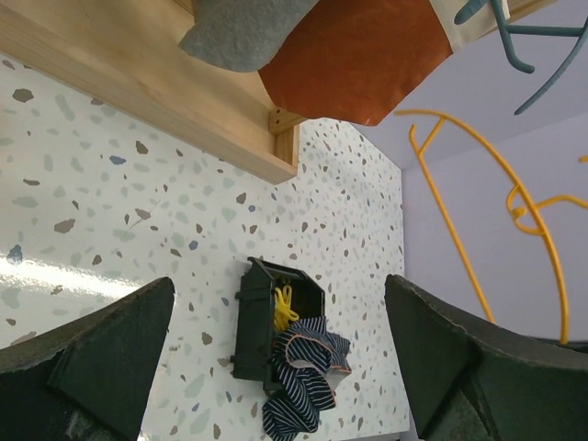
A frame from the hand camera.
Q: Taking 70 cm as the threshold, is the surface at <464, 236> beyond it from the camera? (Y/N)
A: Y
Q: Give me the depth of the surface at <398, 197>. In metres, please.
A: 1.044
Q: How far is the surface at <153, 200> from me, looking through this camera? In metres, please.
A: 0.467
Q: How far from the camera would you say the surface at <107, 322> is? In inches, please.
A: 3.9
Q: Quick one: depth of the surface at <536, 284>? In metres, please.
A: 0.776
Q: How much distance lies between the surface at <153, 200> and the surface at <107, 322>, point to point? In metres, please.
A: 0.398
